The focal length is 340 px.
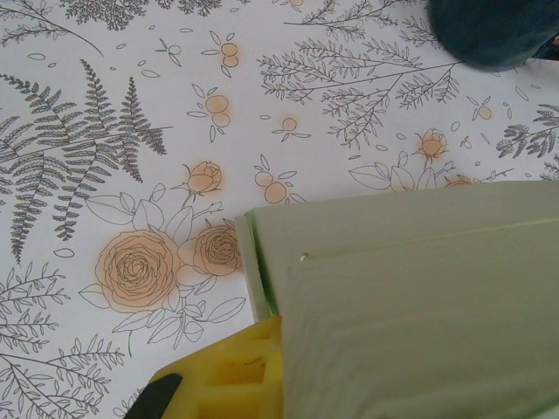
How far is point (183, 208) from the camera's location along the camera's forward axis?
0.179m

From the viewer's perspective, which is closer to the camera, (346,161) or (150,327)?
(150,327)

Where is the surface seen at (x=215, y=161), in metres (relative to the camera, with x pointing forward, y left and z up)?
(0.187, 0.037, 0.026)

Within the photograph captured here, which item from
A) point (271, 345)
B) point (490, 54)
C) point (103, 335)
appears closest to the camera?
point (271, 345)

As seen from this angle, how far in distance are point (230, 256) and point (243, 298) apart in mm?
22

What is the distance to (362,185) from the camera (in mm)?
197

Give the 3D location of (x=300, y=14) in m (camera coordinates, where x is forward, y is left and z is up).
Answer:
(0.217, -0.011, 0.126)

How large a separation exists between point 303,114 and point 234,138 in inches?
1.72

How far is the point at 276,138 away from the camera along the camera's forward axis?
7.71 inches

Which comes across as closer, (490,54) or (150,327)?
(150,327)

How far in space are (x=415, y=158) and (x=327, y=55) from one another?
84 mm

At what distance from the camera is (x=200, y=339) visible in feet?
0.547

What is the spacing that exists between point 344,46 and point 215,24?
0.082 meters

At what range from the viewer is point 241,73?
20.1cm

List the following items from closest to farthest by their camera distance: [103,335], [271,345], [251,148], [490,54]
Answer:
[271,345] < [103,335] < [251,148] < [490,54]

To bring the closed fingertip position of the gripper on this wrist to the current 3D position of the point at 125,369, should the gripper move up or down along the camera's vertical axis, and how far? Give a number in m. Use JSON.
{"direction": "down", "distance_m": 0.041}

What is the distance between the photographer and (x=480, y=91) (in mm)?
226

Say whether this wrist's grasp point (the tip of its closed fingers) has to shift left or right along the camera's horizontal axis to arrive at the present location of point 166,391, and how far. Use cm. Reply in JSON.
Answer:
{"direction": "left", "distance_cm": 2.2}

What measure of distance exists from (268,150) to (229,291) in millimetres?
80

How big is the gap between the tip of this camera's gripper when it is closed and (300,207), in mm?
85

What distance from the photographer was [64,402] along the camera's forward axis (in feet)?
0.500

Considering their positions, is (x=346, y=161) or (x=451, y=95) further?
(x=451, y=95)

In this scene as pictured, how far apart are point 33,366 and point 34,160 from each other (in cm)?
10.0

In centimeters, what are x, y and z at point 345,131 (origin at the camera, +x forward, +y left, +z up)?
(20.4, -3.8, 4.7)

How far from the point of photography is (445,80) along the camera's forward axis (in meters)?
0.223

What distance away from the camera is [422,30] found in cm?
22.9

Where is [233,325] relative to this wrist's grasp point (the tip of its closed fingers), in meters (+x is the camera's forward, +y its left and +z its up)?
(0.077, 0.026, -0.023)
